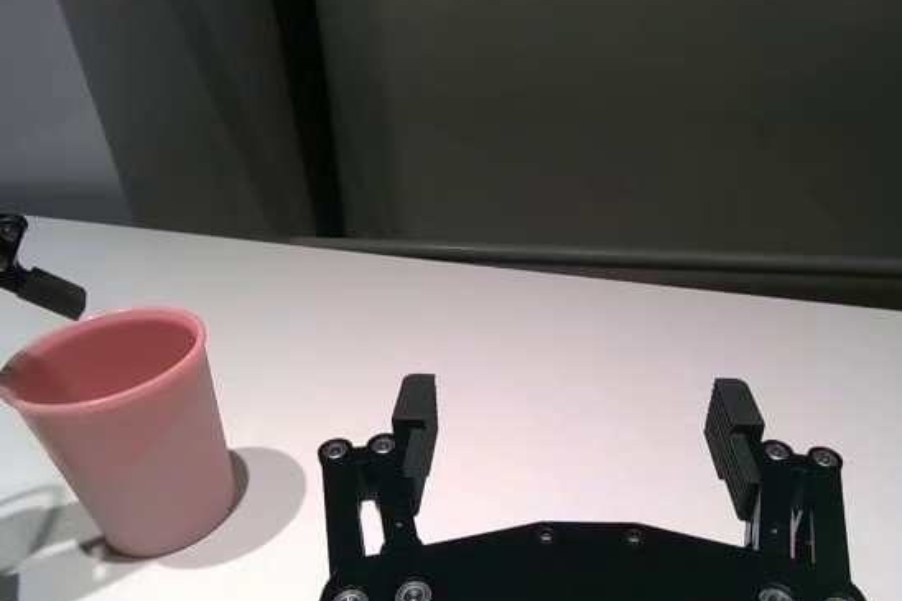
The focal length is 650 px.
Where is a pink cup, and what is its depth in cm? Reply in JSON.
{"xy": [92, 419], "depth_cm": 21.6}
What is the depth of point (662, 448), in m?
0.319
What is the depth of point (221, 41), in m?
0.756
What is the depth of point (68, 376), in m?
0.256
